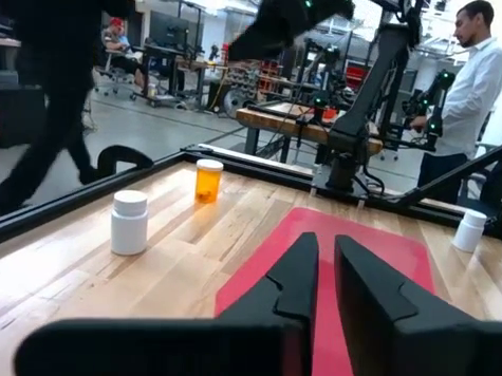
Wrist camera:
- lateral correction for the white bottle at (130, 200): left
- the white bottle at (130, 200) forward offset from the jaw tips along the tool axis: 27 cm
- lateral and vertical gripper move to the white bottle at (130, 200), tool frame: left: 20 cm, down: 9 cm
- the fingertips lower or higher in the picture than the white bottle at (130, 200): lower
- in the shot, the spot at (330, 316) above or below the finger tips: below
